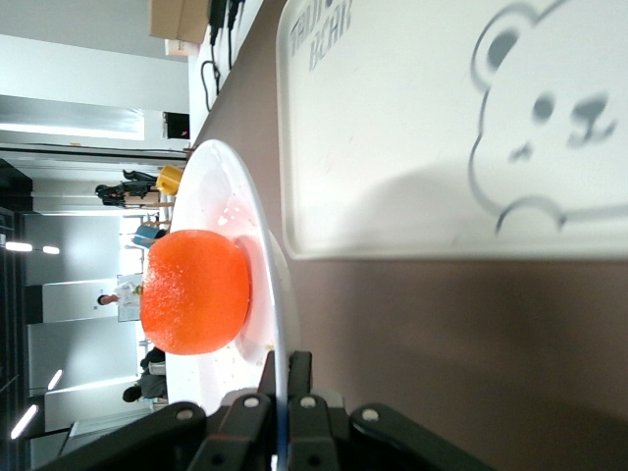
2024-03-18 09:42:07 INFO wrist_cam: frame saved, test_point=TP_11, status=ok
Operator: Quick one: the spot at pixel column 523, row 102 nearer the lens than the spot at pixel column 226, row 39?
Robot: Yes.
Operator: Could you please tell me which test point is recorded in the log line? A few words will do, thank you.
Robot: Test point TP_11
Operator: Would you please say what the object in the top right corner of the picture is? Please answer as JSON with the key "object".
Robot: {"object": "tray"}
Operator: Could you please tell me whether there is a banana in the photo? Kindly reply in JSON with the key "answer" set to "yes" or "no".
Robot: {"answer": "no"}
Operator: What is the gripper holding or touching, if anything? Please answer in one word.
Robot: Bowl
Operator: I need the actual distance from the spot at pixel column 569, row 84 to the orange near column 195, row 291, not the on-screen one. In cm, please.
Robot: About 18.8 cm.
